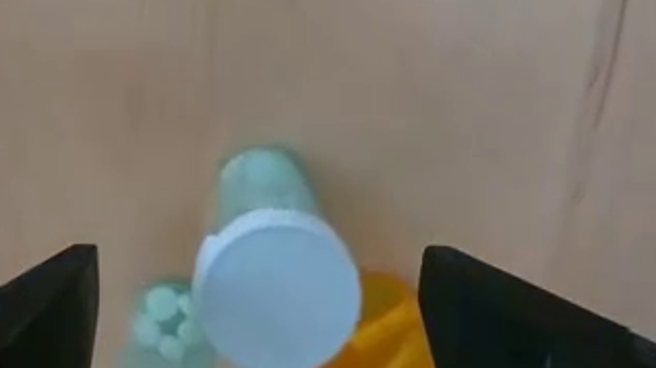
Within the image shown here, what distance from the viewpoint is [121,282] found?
16.9 centimetres

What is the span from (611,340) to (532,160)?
0.102m

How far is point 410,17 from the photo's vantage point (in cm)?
16.2

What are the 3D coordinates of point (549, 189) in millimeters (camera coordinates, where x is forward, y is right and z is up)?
(179, 54, -1)

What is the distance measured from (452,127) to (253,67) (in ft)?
0.167

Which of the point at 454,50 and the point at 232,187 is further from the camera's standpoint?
the point at 454,50

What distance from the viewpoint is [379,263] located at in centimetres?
17.8

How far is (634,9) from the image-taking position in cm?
17.0

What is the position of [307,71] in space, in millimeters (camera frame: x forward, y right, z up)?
(162, -6, 27)

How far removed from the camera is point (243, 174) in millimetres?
150

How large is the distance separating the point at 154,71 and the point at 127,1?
18mm

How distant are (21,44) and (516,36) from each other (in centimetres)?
11.8

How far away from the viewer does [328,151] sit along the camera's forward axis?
0.168 metres

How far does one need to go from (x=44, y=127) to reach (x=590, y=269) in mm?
144

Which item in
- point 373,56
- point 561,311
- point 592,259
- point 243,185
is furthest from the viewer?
point 592,259

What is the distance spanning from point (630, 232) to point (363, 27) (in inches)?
3.43

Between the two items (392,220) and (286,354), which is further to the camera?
(392,220)

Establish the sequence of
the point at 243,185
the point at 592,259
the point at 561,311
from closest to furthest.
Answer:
the point at 561,311 → the point at 243,185 → the point at 592,259

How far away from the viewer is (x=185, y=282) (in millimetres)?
172

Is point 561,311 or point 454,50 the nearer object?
point 561,311

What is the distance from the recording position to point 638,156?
0.180 metres

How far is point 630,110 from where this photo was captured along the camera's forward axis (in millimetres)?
177

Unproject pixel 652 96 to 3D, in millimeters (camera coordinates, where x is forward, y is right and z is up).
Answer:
(176, 77, 22)
